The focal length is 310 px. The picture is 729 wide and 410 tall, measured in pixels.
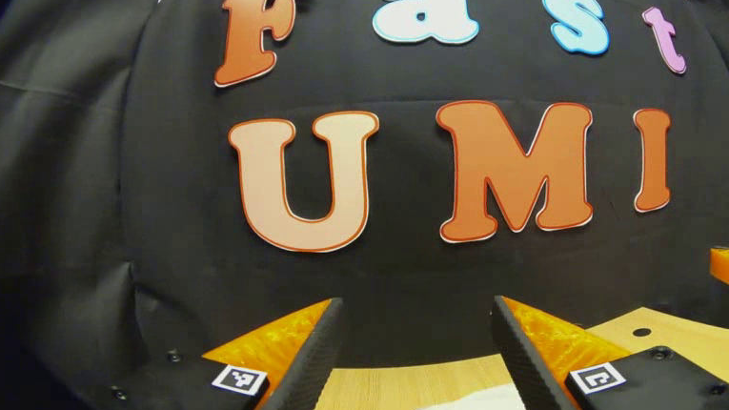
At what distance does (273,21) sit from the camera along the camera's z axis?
544 millimetres

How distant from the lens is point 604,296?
22.87 inches

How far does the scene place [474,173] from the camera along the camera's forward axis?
0.539 metres

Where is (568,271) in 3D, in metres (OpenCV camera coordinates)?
(0.454, 0.190, 0.571)

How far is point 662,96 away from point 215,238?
4.068 ft

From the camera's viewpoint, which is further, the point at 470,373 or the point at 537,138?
the point at 470,373

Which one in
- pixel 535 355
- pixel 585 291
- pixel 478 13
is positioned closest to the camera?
pixel 535 355

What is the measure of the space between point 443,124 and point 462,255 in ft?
0.963

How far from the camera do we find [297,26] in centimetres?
54.1

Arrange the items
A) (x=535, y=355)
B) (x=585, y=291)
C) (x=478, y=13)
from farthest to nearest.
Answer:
(x=585, y=291), (x=478, y=13), (x=535, y=355)

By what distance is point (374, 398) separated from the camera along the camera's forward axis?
56.5 cm

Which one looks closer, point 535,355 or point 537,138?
point 535,355

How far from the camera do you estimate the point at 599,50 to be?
48.3 cm

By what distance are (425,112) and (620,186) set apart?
0.508m

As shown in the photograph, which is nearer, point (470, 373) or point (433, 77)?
point (433, 77)

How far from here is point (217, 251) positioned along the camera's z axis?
0.625 metres

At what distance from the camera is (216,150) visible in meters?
0.590

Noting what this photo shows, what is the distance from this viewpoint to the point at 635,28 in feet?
1.508

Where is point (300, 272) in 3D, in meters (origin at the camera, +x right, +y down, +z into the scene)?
(-0.135, 0.160, 0.615)

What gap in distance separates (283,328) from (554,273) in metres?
0.654

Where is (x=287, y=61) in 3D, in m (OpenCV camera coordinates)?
(-0.172, -0.328, 0.555)

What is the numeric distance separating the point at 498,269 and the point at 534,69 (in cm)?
49.5

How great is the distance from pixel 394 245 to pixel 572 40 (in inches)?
26.43
